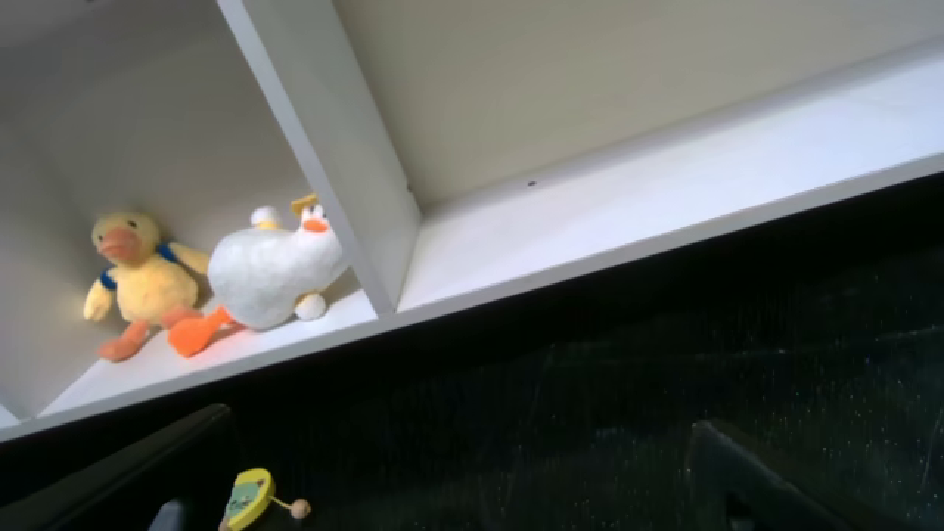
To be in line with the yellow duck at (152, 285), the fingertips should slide 29 centimeters to the left.
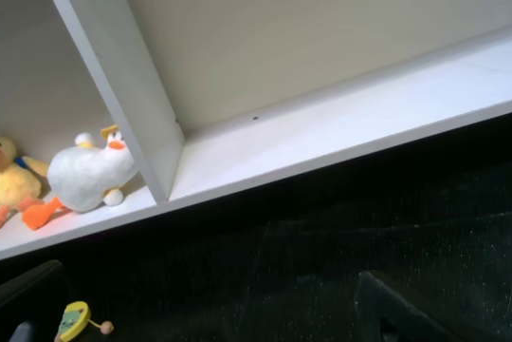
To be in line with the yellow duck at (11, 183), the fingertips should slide 29 centimeters to the left.
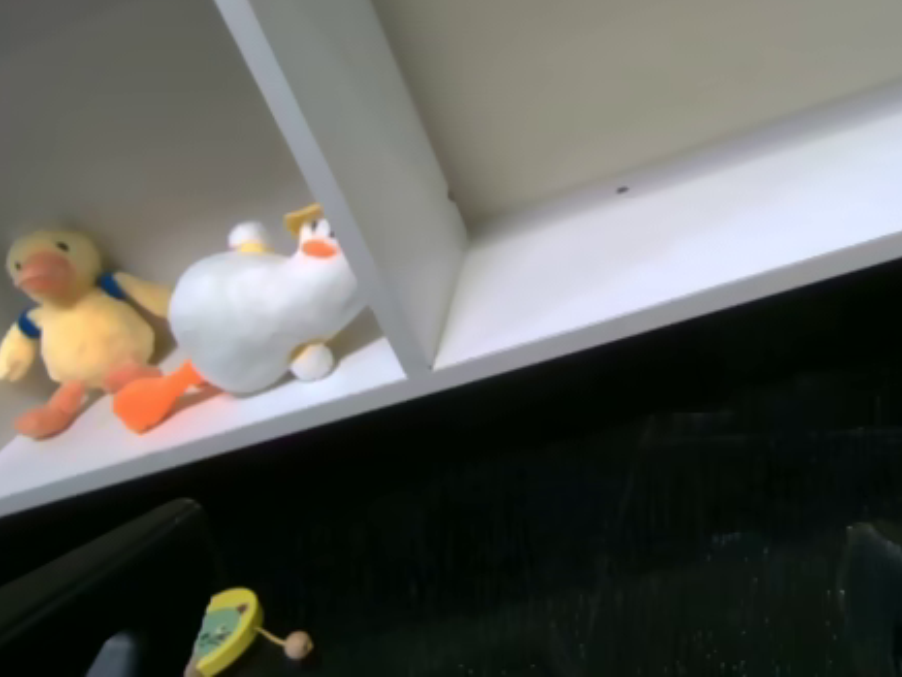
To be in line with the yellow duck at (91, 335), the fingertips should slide 29 centimeters to the left.
